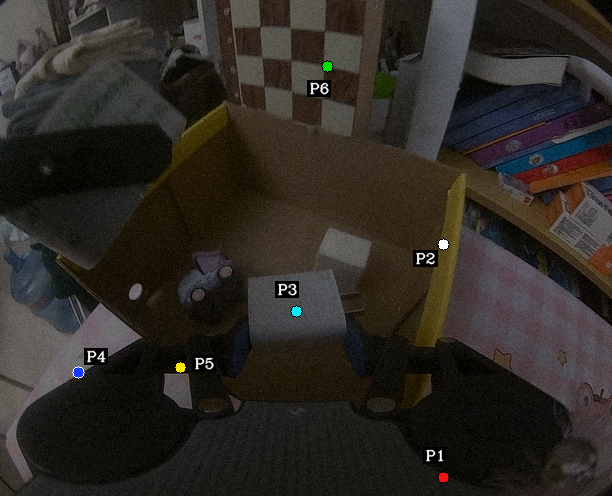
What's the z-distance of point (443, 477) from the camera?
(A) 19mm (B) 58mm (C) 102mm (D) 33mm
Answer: (D)
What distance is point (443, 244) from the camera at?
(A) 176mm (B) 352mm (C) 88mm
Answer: (A)
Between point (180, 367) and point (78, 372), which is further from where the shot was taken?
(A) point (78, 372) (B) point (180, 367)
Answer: (A)
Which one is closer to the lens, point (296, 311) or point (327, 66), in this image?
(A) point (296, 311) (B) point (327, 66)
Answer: (A)
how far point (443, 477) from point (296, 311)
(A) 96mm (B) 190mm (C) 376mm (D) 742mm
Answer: (A)
